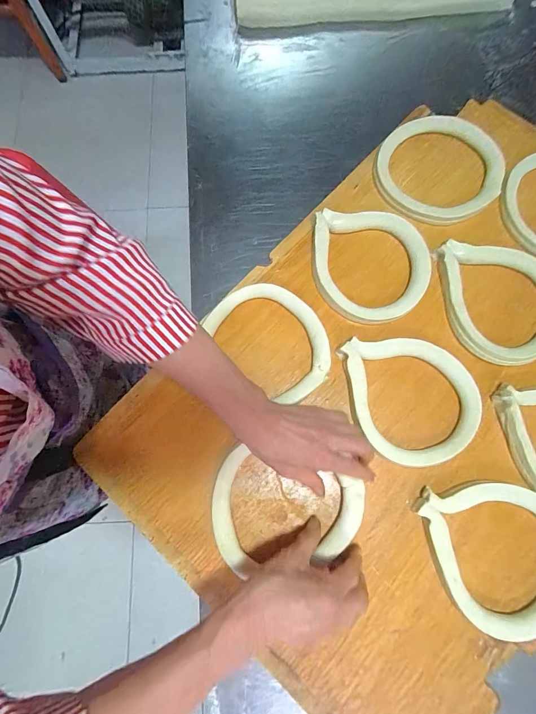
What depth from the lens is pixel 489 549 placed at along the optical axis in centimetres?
39.1

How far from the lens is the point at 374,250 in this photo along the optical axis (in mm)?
471

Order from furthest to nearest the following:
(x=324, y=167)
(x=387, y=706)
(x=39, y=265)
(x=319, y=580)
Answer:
(x=324, y=167)
(x=387, y=706)
(x=319, y=580)
(x=39, y=265)

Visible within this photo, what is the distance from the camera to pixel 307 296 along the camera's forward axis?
1.511 ft

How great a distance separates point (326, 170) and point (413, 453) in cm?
42.5

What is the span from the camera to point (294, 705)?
357mm

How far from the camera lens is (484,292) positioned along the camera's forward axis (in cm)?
45.9

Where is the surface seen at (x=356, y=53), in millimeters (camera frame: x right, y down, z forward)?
(152, -520, 574)

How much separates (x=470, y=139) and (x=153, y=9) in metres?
1.752

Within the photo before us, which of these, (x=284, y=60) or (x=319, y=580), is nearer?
(x=319, y=580)

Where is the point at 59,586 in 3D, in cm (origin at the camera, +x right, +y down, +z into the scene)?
(-63.3, 69.9, 101.8)

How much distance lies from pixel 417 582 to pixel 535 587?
133mm

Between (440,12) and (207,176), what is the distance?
1.838 feet

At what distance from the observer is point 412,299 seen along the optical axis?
44.0cm

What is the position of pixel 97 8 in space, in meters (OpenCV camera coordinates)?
(-0.829, -1.698, 1.633)

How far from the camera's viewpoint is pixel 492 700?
0.359 m

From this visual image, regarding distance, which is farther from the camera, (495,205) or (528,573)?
(495,205)

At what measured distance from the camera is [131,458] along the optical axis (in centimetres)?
40.7

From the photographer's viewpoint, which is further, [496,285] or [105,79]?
[105,79]

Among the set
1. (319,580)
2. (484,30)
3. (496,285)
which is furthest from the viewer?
(484,30)

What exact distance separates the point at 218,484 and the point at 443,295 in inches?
15.13

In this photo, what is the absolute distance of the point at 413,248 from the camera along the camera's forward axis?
45.8 centimetres

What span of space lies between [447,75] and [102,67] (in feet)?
6.197
